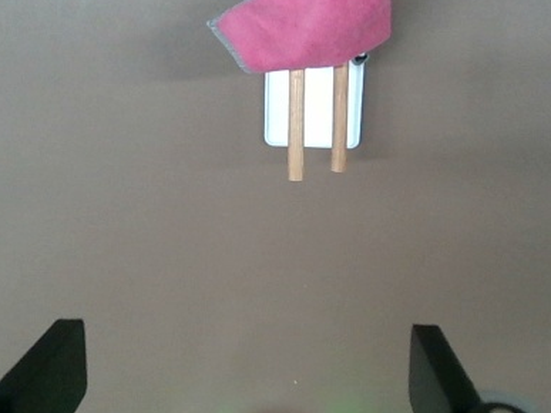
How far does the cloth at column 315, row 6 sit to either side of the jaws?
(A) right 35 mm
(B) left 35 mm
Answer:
(A)
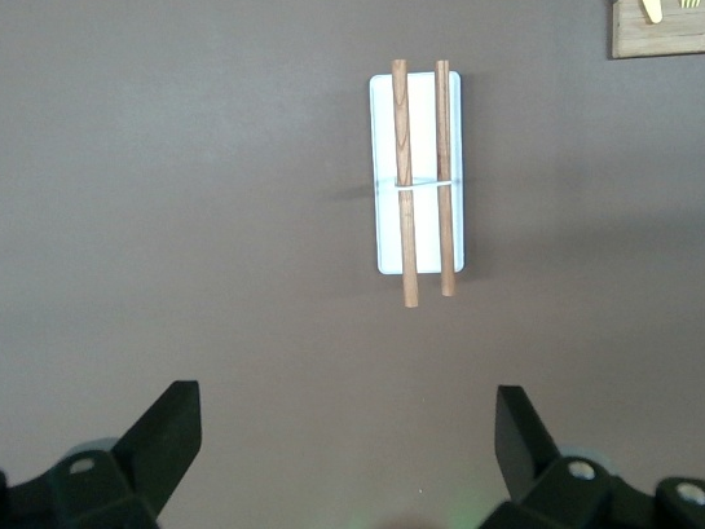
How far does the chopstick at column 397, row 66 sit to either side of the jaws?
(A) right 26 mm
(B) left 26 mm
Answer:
(A)
